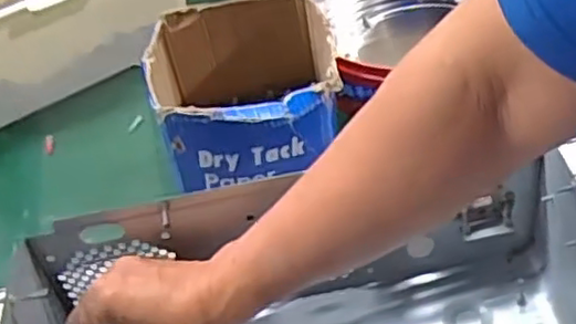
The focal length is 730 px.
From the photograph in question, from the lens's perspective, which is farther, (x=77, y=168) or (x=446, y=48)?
(x=77, y=168)

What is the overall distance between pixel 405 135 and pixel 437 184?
0.029 metres

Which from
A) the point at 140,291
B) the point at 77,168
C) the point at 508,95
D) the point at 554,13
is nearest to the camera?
the point at 554,13

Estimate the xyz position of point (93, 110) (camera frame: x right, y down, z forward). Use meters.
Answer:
(-0.190, -0.050, 0.752)

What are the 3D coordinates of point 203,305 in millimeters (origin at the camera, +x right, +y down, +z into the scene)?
(-47, 81, 413)

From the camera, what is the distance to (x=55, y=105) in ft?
2.476

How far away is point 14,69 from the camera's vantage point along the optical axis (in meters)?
0.712

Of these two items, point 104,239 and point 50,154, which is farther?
point 50,154

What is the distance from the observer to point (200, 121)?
1.724ft

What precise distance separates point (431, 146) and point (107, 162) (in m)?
0.431

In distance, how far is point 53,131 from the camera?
0.726 meters

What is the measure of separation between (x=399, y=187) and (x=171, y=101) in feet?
1.173

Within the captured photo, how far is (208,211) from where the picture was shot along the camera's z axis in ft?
1.499

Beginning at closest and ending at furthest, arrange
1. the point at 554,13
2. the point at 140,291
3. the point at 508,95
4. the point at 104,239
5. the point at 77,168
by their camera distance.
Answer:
the point at 554,13 → the point at 508,95 → the point at 140,291 → the point at 104,239 → the point at 77,168

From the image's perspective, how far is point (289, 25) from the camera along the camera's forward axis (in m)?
0.631

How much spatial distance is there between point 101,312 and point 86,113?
36.2cm

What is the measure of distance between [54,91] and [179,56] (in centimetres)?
17.8

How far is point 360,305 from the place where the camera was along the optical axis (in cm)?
49.9

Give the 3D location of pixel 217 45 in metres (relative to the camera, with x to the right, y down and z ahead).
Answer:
(-0.059, -0.098, 0.641)

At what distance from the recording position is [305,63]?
653 millimetres

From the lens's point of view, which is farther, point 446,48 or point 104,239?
point 104,239

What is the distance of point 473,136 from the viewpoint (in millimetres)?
329

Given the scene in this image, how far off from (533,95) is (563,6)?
53 millimetres
